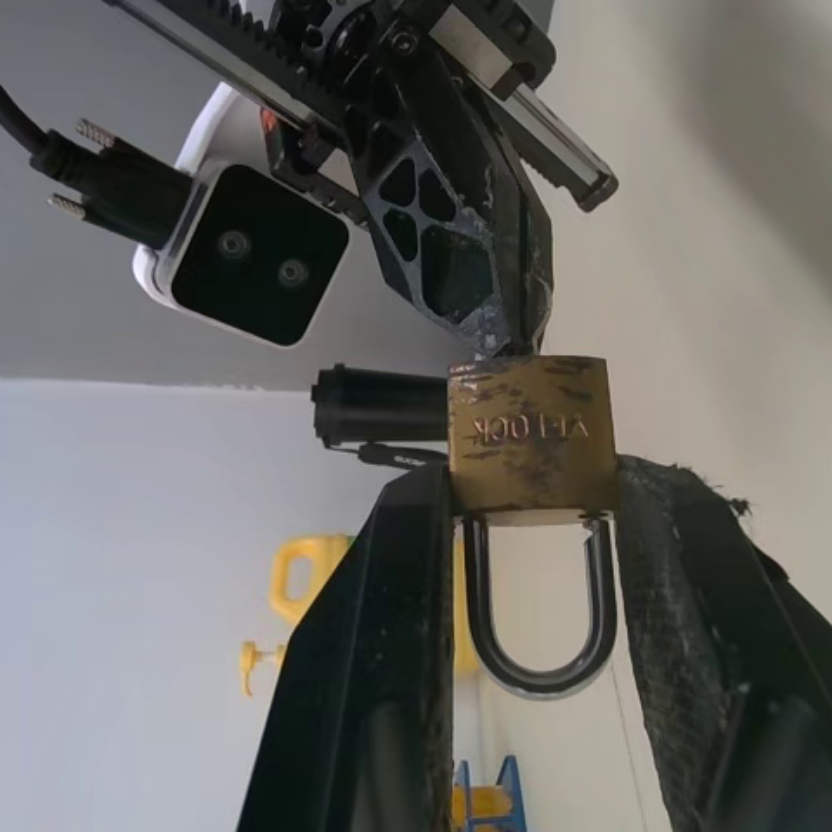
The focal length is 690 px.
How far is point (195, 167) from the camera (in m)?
0.163
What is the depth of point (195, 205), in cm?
16.3
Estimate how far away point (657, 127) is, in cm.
32.3
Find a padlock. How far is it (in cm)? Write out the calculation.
Position in the image: (531, 420)
Edge pixels: (527, 358), (545, 697)
Apparent span = √((545 − 527)² + (697 − 358)²) = 339 px
Physical span ≈ 5.1 cm
Depth = focal length × physical span / apparent span = 690 × 5.1 / 339 = 10.4 cm
